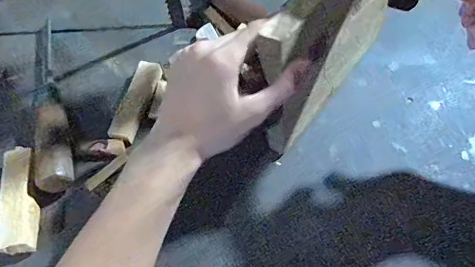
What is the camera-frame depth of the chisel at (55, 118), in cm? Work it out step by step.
Edge pixels: (49, 20), (49, 194)
True size parallel to the image plane ≈ 18.2 cm
Size in pixels = 194 - 20 = 174 px
Focal length ≈ 390 px
Distance from the camera = focal length * true size / size in pixels = 390 * 18.2 / 174 = 40.8 cm
